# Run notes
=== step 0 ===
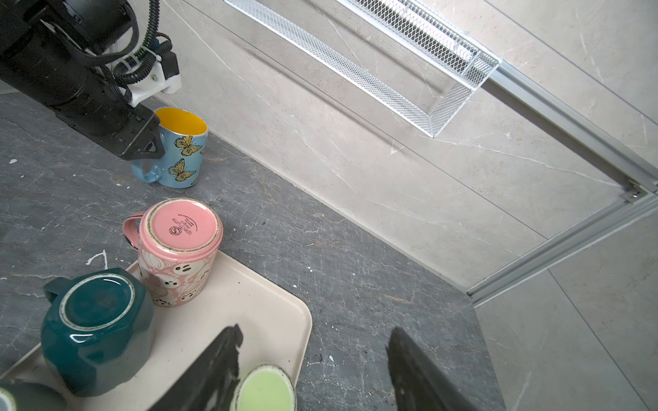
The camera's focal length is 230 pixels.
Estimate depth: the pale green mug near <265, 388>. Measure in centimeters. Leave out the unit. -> 21.7
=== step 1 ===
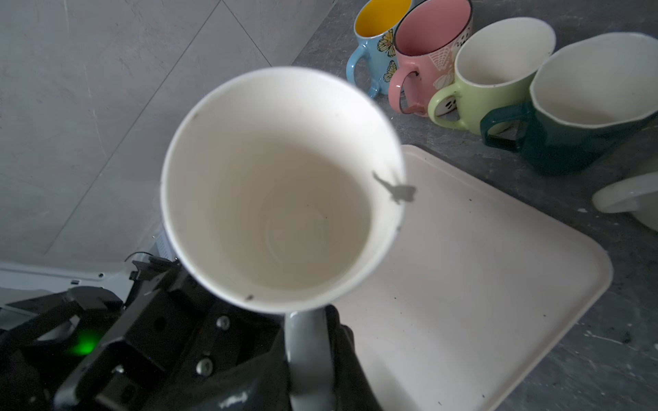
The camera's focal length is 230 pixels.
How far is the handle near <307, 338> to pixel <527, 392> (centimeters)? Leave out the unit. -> 29.2
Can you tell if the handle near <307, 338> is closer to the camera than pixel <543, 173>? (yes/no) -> Yes.
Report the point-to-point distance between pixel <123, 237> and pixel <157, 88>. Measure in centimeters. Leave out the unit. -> 40.3
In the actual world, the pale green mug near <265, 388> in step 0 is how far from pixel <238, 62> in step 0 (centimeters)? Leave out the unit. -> 59.4
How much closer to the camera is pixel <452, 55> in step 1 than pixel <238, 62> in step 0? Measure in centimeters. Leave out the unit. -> 27.4
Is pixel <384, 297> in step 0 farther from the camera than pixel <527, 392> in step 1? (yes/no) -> Yes.
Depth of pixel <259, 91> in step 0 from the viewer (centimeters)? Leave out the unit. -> 56.6
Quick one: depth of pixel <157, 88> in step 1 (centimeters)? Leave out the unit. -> 53.3
